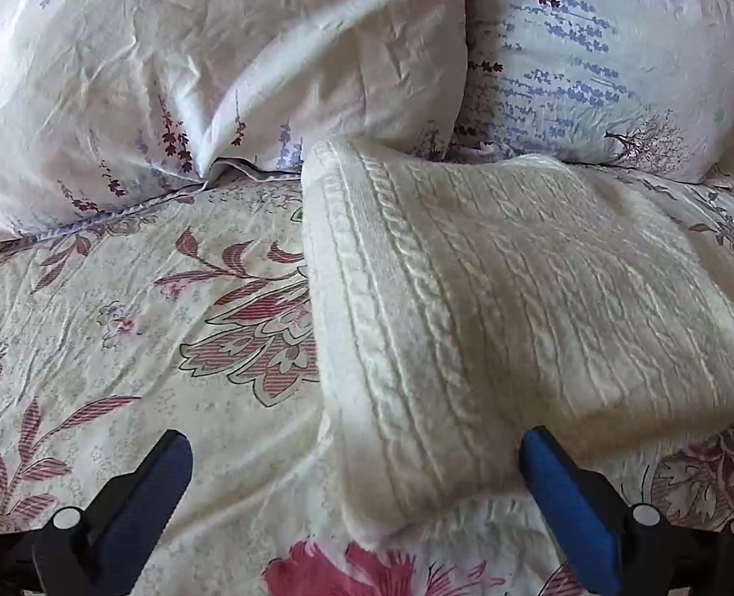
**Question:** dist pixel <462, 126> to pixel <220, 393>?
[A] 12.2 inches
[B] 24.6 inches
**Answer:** [A] 12.2 inches

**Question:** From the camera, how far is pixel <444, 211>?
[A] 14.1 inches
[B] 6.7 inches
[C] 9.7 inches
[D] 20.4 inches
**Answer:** [B] 6.7 inches

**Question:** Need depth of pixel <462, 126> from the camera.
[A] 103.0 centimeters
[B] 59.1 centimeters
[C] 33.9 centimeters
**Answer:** [C] 33.9 centimeters

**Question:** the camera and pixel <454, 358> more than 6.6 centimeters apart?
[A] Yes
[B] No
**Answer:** [A] Yes

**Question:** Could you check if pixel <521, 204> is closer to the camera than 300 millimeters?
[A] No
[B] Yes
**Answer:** [B] Yes

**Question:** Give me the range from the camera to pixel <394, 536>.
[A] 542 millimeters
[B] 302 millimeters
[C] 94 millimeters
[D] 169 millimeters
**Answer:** [C] 94 millimeters

